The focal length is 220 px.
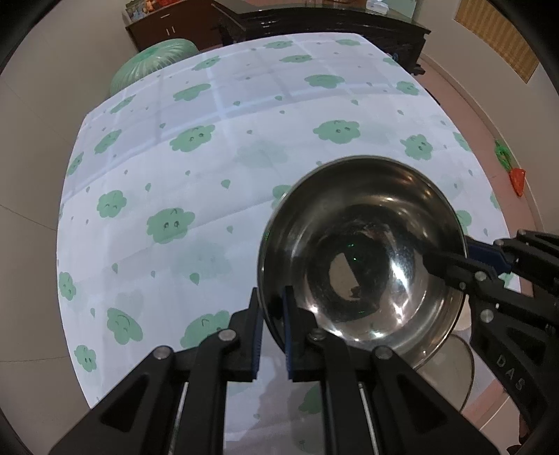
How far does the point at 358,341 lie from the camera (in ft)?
0.425

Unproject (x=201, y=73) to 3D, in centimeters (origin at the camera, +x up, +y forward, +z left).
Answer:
(32.7, 31.3, 14.3)

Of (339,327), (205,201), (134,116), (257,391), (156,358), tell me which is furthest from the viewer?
(134,116)

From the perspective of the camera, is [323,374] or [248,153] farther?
[248,153]

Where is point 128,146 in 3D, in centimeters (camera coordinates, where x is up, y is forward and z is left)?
(15.4, 27.4, 24.1)

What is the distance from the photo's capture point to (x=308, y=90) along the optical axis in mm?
278

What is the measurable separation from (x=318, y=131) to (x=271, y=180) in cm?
10.0

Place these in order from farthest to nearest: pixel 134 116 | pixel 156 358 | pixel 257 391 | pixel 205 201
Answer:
pixel 134 116 > pixel 205 201 > pixel 257 391 > pixel 156 358

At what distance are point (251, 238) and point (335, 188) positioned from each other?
0.121 metres

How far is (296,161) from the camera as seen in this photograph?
24.5 centimetres

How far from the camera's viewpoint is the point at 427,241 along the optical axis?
0.120 metres

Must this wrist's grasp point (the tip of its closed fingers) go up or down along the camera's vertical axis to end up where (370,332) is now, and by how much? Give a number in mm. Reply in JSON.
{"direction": "down", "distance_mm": 31}

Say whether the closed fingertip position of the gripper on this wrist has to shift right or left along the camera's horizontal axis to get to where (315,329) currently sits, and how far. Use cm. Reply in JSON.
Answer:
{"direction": "right", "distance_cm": 1.7}

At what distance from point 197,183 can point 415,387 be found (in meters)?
0.270

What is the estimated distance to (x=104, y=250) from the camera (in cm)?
23.2

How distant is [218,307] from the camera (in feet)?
0.689

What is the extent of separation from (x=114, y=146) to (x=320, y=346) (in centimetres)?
42.1

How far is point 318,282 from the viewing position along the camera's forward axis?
0.466 feet

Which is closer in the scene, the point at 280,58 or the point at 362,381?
the point at 362,381

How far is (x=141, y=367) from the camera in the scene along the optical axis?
0.055 metres

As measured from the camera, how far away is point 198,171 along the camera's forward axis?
24.9cm

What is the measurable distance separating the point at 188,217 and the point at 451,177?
1.223ft

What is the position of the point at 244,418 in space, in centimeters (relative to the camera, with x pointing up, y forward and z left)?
(-20.0, 17.6, 3.2)

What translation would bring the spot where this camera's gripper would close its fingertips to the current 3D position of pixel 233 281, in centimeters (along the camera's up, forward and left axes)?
(-0.9, 8.5, 4.1)

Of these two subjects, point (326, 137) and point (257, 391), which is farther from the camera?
point (326, 137)

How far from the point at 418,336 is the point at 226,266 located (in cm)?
18.7

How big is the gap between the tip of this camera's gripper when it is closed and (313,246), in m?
0.041
